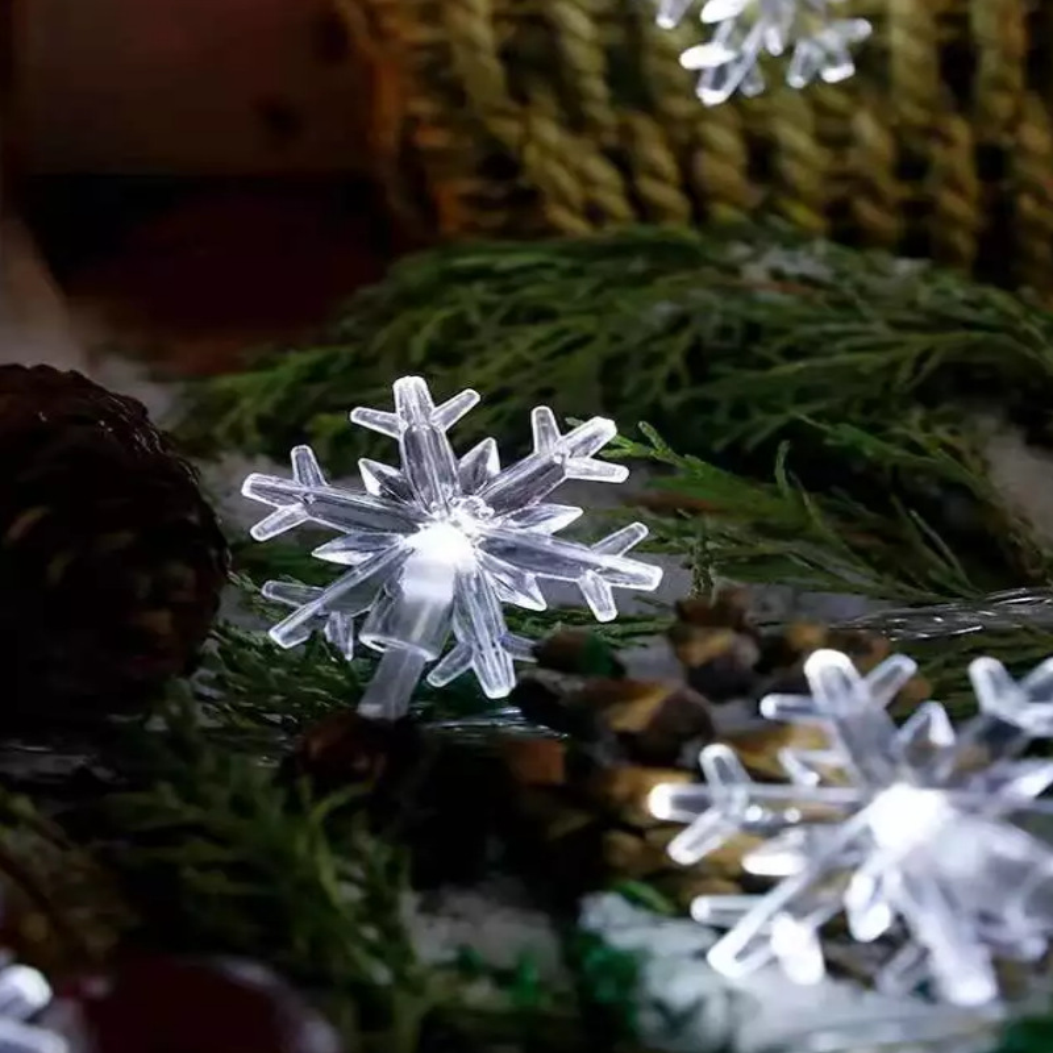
Question: How wide is the snowflake ornament at [444, 546] from the gripper's point of view? Report lengths in cm. Use a full sentence.
Answer: The estimated width of the snowflake ornament at [444, 546] is 3.8 cm.

Question: How wide does the small pine cone cluster at [656, 741] measure? Report lengths in cm. Use a full sentence.
Answer: To grasp the small pine cone cluster at [656, 741], the gripper must open about 3.6 cm.

Question: How far from the camera would you say the small pine cone cluster at [656, 741] is? Report lengths in cm. Use a full sentence.
Answer: Along the camera's viewing axis, the small pine cone cluster at [656, 741] is 20.4 cm out.

